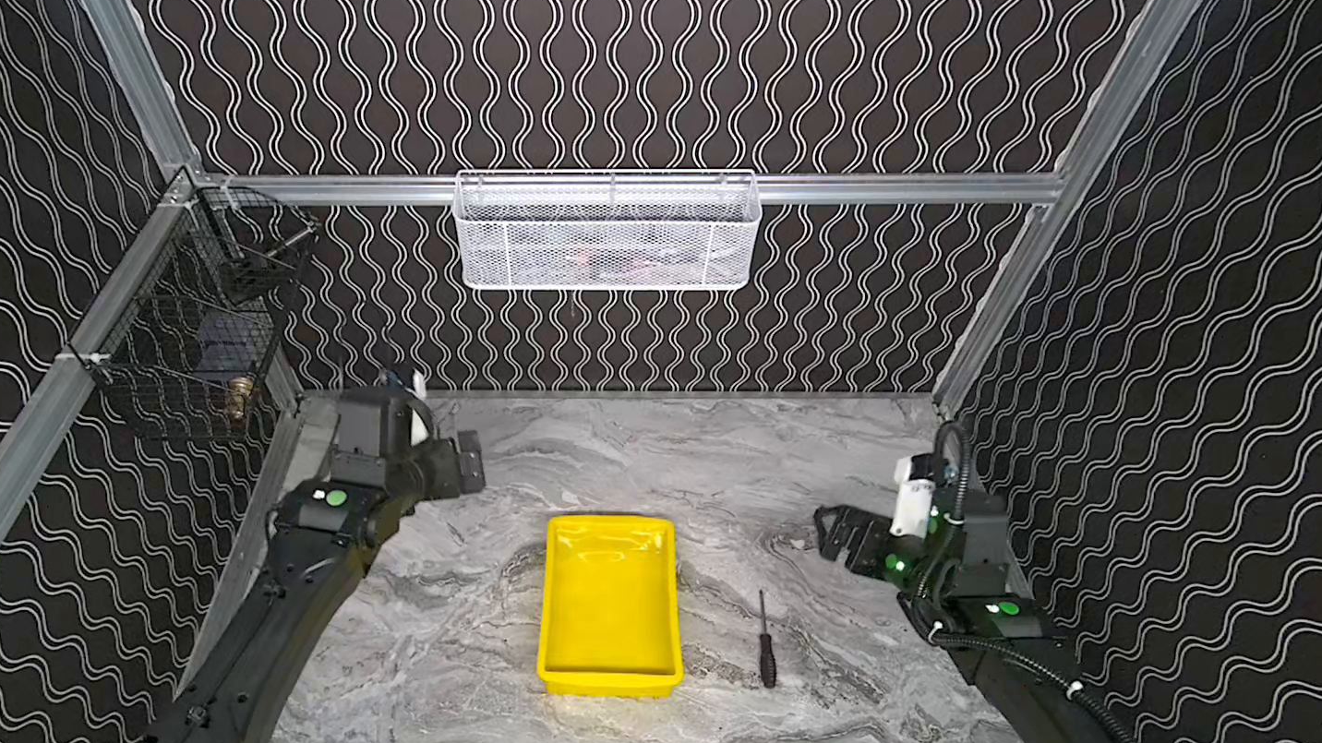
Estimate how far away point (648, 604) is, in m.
1.00
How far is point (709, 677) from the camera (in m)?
0.91
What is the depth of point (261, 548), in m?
1.04
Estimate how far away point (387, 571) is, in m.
1.01
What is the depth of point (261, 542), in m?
1.04
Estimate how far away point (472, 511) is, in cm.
107.7
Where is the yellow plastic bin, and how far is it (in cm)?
(607, 626), 94.5 cm
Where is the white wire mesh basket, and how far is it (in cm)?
(614, 240), 131.5 cm
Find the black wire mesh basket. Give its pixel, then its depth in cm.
(187, 325), 96.1 cm
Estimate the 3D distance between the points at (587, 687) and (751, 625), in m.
0.25
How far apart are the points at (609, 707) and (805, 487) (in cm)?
48.1
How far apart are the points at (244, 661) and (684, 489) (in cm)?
76.0
